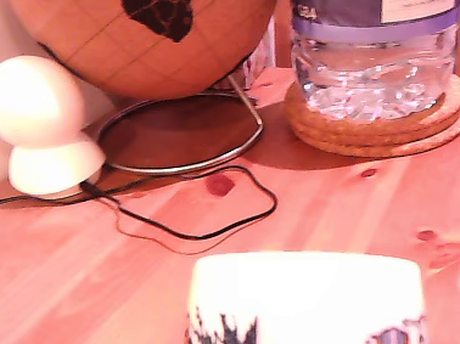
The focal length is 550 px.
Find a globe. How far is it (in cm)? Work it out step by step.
Position in the image: (142, 9)
Endpoints: (22, 24), (267, 24)
Size in pixels = 267 - 22 = 245 px
True size ≈ 20.7 cm
Depth = focal length × true size / size in pixels = 550 × 20.7 / 245 = 46.5 cm
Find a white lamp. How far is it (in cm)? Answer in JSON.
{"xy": [41, 119], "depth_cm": 46.7}
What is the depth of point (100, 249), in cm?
44.4
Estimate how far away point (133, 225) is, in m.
0.47
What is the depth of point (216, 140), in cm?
58.6
